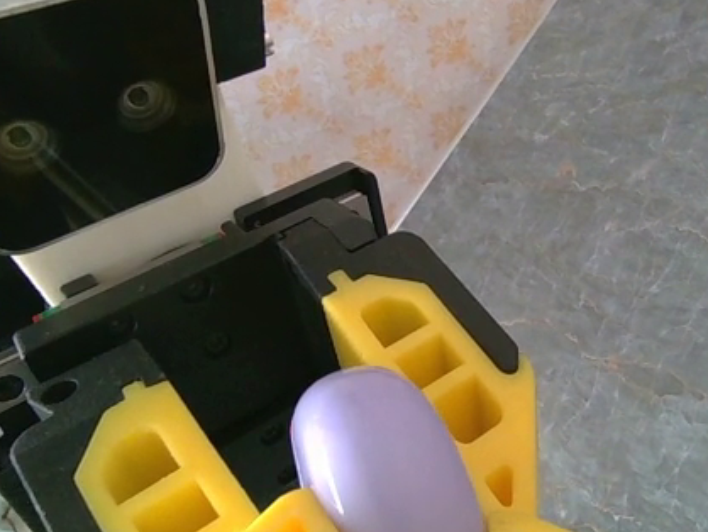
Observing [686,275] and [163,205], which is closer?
[163,205]

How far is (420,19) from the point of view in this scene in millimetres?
702

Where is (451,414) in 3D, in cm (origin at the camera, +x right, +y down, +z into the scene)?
(1.7, 2.6, 11.5)

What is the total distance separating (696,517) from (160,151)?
344 millimetres

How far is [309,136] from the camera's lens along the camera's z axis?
2.412 feet

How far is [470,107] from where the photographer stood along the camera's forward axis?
2.507ft

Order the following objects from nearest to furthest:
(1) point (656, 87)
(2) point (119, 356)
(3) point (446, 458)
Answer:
(3) point (446, 458) < (2) point (119, 356) < (1) point (656, 87)

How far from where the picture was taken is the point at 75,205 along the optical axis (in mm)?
114

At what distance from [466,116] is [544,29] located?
152 millimetres

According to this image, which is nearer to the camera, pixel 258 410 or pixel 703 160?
pixel 258 410

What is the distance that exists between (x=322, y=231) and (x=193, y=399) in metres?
0.05

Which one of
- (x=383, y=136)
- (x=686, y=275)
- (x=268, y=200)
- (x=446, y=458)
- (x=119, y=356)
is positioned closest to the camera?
(x=446, y=458)

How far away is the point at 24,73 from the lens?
9.4 cm

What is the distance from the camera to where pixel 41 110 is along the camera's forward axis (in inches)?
3.93

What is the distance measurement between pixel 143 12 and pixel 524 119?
21.77 inches

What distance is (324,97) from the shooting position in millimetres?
719

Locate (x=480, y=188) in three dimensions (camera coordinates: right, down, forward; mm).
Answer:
(120, -73, 621)

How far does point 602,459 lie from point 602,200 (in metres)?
0.20

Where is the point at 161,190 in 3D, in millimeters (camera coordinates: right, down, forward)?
(-34, -13, 122)

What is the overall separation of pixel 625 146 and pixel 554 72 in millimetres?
143

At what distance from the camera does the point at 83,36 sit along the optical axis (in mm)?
95

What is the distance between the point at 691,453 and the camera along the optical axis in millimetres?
350

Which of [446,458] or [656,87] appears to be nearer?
[446,458]
